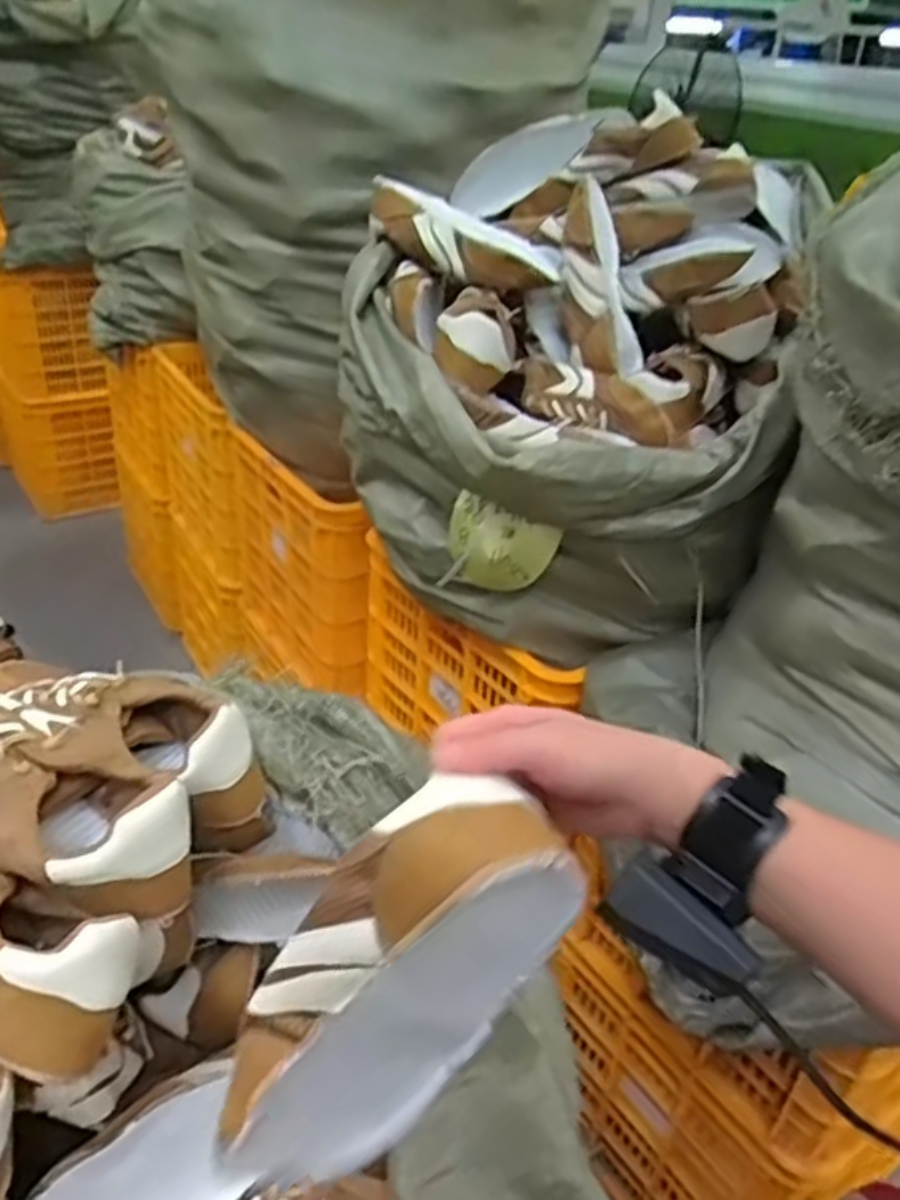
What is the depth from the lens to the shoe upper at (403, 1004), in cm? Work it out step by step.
Edge pixels: (526, 794), (232, 1168)
Physical size across the line of sight ≈ 22.5 cm
Size in the image = √((526 − 232)² + (1168 − 794)²) = 476 px
Focal length ≈ 920 px
Depth = focal length × physical size ÷ size in the image = 920 × 22.5 ÷ 476 = 43.5 cm
